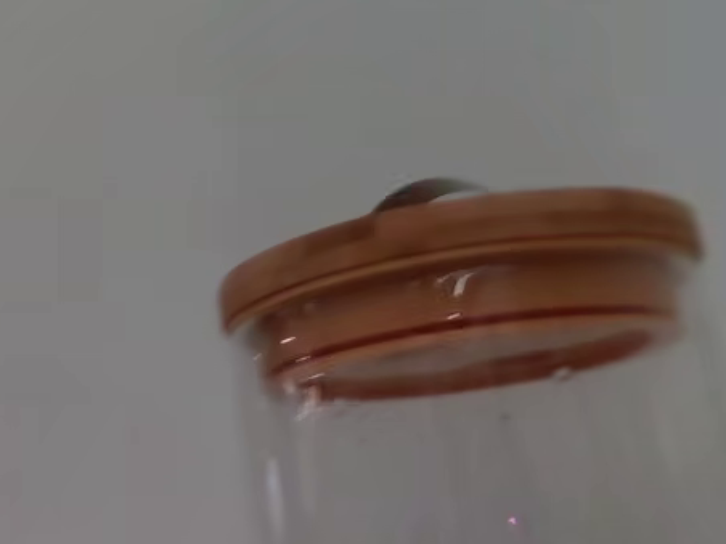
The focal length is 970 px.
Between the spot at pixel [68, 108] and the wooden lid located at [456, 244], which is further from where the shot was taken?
the spot at pixel [68, 108]
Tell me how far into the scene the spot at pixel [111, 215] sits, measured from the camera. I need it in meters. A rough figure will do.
0.60 meters
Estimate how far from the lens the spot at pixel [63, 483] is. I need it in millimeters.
639 millimeters
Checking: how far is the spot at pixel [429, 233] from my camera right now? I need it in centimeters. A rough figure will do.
25 centimeters
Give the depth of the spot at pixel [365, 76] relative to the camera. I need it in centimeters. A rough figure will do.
43 centimeters
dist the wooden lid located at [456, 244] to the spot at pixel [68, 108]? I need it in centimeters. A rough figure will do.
43 centimeters
